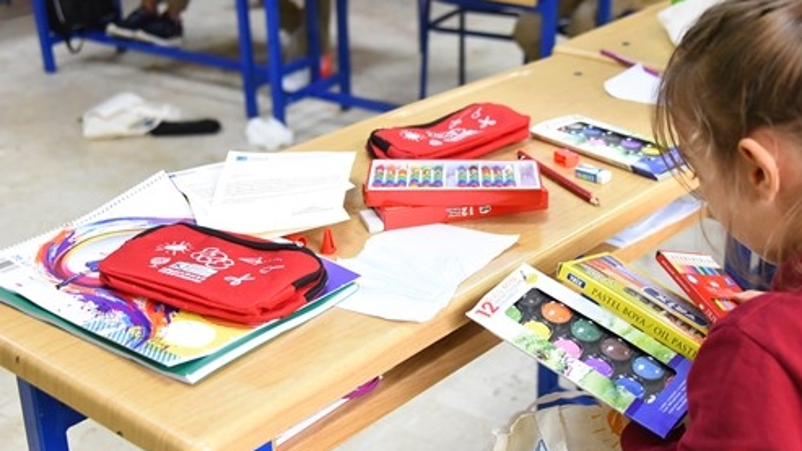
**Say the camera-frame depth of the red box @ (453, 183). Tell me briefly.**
The red box @ (453, 183) sits about 5.5 ft away.

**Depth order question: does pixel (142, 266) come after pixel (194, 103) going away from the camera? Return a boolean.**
False

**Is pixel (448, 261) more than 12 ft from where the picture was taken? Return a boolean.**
False

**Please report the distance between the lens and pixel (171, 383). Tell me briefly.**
Estimated at 4.4 ft.

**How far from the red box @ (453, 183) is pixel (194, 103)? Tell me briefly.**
Around 7.8 ft.

